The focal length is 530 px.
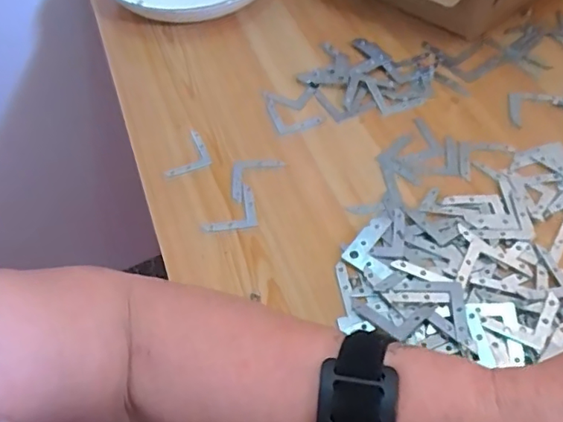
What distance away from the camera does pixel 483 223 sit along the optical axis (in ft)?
1.295

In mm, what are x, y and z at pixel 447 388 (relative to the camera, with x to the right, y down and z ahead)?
(74, 79, 246)

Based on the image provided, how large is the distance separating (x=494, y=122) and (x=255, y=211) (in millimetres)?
222

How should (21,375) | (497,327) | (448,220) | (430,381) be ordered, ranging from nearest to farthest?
(21,375)
(430,381)
(497,327)
(448,220)

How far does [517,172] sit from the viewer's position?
43.2 centimetres

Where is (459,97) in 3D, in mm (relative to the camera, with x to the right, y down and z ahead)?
(156, -100, 488)

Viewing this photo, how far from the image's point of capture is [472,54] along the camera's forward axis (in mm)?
531

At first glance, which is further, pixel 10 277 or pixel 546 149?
pixel 546 149

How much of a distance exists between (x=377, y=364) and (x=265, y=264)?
0.137 m

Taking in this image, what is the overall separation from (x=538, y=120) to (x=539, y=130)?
0.040 ft

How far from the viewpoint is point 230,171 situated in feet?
1.426

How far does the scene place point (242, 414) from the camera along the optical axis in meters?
0.268

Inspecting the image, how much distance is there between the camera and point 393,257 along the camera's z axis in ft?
1.233

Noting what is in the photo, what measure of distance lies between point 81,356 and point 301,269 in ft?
0.559

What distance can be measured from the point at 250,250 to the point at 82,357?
0.522 feet

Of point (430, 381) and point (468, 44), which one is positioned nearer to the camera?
point (430, 381)

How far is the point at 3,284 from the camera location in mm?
244

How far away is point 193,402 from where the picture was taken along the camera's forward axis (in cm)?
27.1

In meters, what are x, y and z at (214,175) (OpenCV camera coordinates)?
(-0.055, -0.029, 0.432)

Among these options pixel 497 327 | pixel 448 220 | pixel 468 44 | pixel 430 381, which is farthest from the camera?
pixel 468 44

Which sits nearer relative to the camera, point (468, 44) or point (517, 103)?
point (517, 103)

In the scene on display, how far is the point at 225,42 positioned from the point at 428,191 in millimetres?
274

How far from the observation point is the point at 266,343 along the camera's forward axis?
271mm
